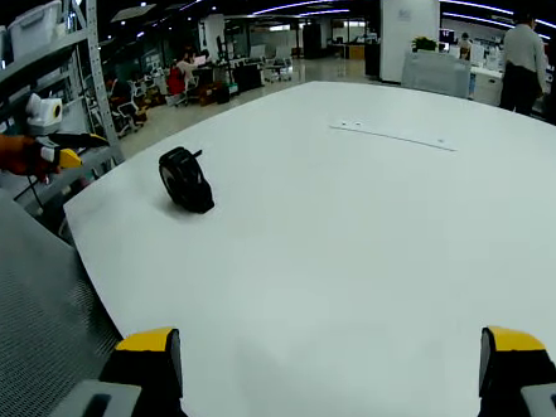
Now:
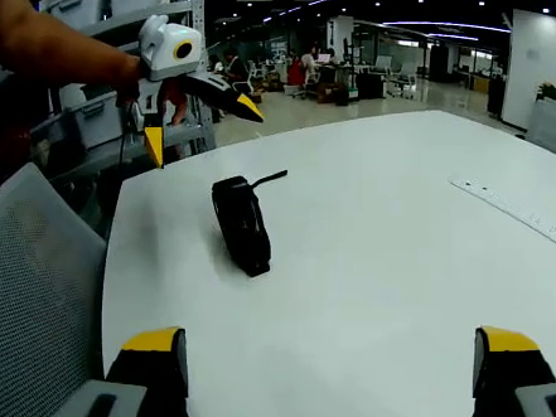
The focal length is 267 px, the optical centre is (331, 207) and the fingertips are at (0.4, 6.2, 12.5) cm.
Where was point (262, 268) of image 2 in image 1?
[208, 205]
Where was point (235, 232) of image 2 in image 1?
[184, 186]
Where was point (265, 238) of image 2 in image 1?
[206, 185]
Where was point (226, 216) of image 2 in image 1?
[176, 175]
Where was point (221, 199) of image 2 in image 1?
[169, 165]
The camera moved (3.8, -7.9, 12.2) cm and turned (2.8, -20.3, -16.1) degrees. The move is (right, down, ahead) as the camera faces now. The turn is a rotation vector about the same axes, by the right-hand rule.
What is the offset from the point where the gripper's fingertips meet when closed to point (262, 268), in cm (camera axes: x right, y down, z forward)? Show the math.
Match in image 1: (208, 205)
Lens distortion: too large to triangulate
Depth by eye: about 27.5 cm
Right of the camera: about -7.4 cm
Down from the camera: about 6.5 cm
Offset = (right, down, depth) - fingertips = (-7.4, 6.5, 27.5) - (0.4, 6.2, 12.5) = (-7.8, 0.3, 15.0) cm
Between the fingers? no
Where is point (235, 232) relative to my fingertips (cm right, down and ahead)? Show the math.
Match in image 1: (184, 186)
Lens distortion: too large to triangulate
Depth by eye: about 26.1 cm
Right of the camera: about -9.9 cm
Down from the camera: about 2.5 cm
Offset = (right, down, depth) - fingertips = (-9.9, 2.5, 26.1) - (0.4, 6.2, 12.5) = (-10.3, -3.7, 13.6) cm
Between the fingers? no
